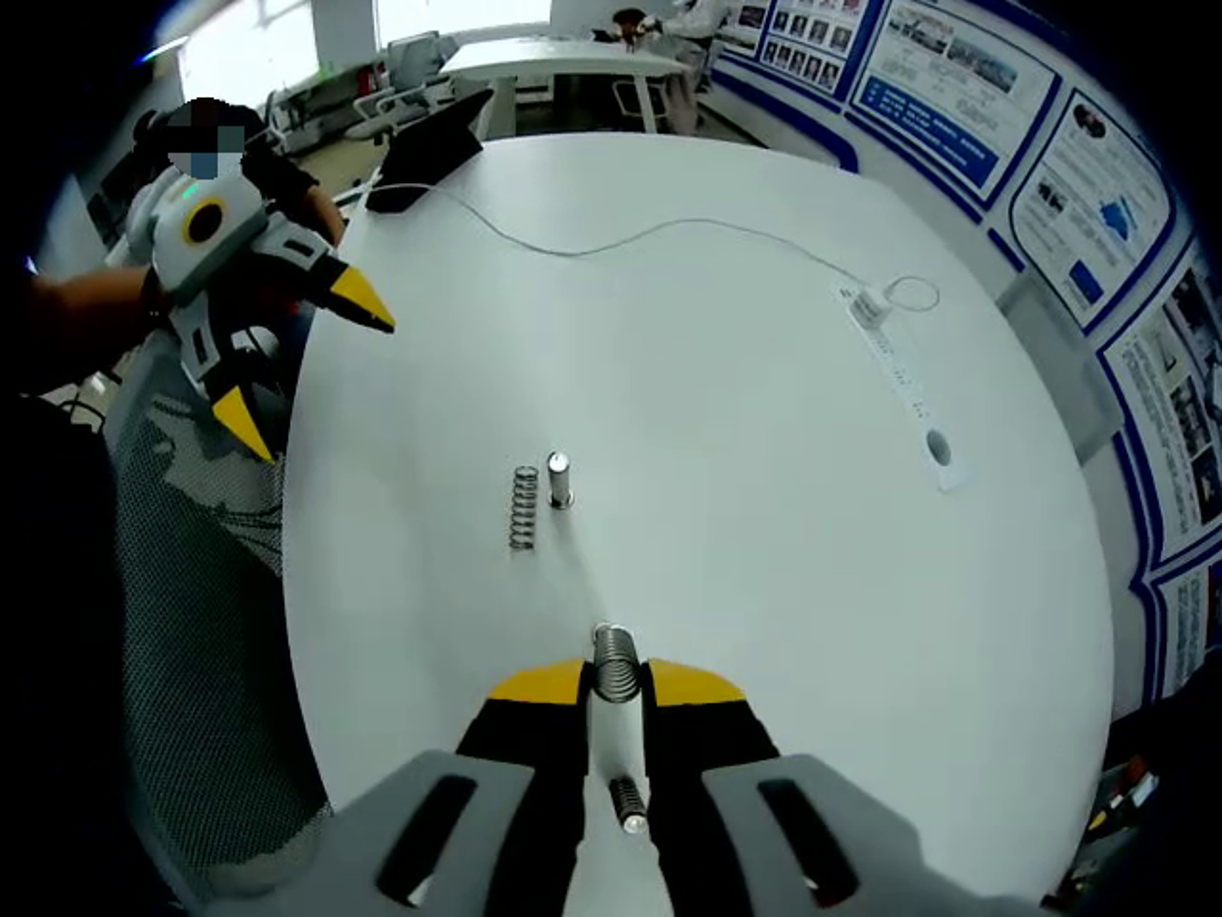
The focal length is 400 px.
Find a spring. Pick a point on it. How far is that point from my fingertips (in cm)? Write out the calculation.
Where the fingertips would meet: pixel (629, 656), depth ≈ 12.5 cm
Spring: pixel (524, 501), depth ≈ 25.5 cm
Forward = object depth - fingertip depth = 25.5 - 12.5 = 13.0 cm
Right of the fingertips ≈ -6.4 cm
Down from the fingertips ≈ -4.3 cm
Distance = sqrt(forward^2 + right^2 + down^2) = sqrt(13.0^2 + (-6.4)^2 + (-4.3)^2) = 15.1 cm
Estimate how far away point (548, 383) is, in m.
0.295
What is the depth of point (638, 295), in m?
0.344
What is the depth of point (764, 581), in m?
0.251
